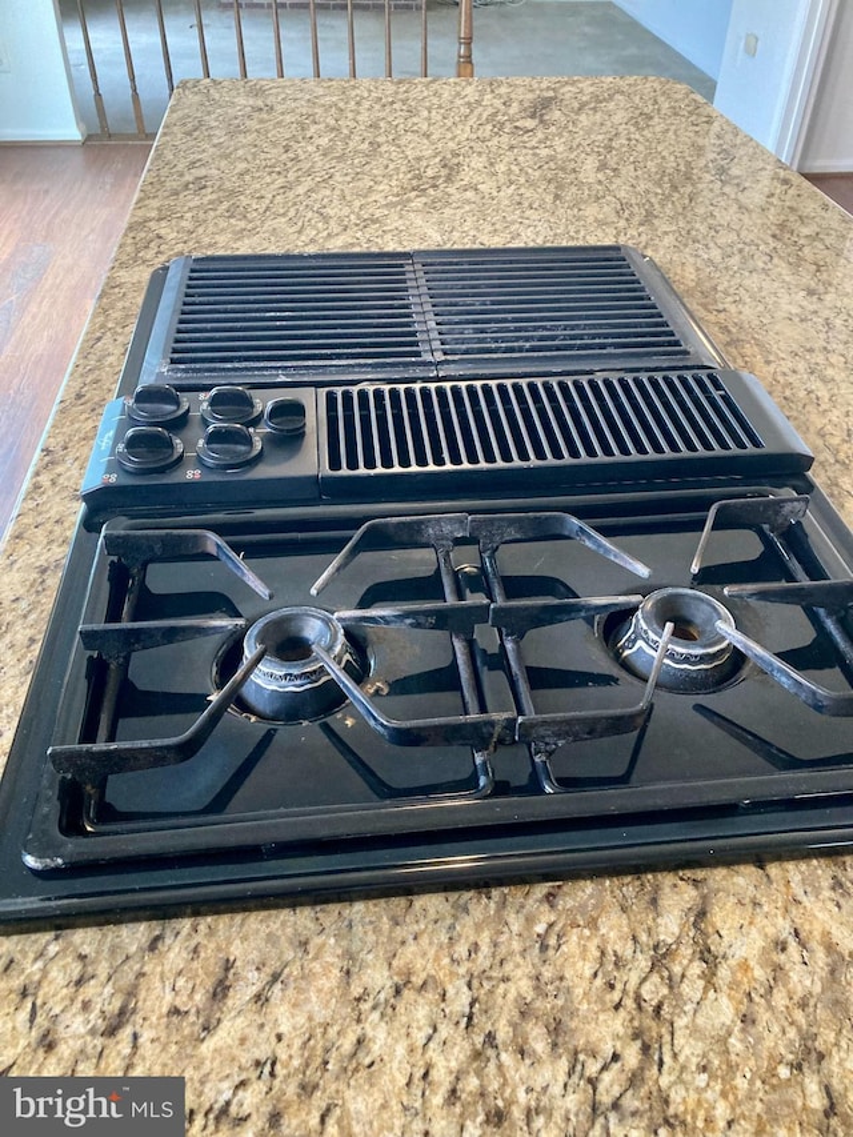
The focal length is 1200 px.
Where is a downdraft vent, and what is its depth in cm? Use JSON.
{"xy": [556, 428], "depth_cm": 89.7}
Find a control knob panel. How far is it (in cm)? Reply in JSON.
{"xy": [204, 451], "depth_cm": 86.4}
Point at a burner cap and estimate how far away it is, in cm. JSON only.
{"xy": [685, 643], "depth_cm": 74.7}
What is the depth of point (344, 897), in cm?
66.7
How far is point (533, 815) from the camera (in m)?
0.672
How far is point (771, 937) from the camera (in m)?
0.658
